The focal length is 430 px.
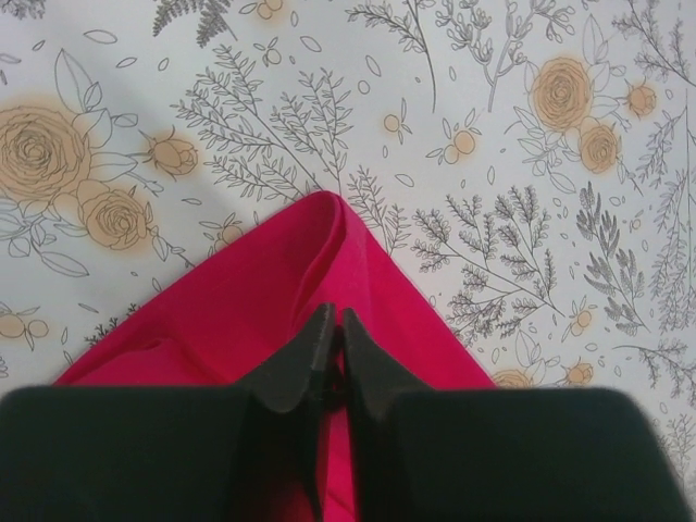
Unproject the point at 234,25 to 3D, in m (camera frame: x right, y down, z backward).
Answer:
(-0.047, -0.108, -0.191)

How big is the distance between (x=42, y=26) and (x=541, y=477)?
0.750 feet

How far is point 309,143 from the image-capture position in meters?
0.21

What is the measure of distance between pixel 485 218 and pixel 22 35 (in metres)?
0.23

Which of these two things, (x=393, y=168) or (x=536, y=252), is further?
(x=536, y=252)

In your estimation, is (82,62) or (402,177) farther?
(402,177)

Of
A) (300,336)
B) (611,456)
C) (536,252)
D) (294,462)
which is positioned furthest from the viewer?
(536,252)

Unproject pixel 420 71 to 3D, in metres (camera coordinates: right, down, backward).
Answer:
(0.041, -0.098, -0.215)

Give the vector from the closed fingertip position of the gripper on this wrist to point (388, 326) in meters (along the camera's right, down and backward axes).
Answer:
(0.028, 0.015, -0.081)

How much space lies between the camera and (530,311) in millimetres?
256

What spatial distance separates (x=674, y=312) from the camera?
0.28 m

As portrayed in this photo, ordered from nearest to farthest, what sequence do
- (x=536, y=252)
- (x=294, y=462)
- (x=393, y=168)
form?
(x=294, y=462) < (x=393, y=168) < (x=536, y=252)

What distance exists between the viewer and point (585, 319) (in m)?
0.27

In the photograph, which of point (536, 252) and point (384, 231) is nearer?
point (384, 231)

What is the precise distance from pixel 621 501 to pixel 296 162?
0.640 feet

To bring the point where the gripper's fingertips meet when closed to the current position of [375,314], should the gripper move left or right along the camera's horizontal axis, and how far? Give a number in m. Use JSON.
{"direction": "right", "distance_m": 0.021}

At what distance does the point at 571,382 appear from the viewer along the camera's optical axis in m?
0.27

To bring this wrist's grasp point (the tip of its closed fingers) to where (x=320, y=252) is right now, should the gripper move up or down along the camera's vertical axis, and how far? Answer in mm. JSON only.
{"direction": "up", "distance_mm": 24}

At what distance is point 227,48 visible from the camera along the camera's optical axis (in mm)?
192

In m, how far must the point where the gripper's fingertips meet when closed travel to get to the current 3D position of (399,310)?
0.09

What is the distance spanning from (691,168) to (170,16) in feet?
1.02

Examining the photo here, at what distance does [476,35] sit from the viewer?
218mm

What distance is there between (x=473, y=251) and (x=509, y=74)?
0.10 m

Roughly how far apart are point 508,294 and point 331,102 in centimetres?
14.8

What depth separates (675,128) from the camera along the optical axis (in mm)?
259

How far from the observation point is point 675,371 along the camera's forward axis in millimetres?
295

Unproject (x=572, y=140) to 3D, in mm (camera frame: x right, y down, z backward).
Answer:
(134, -71, -243)
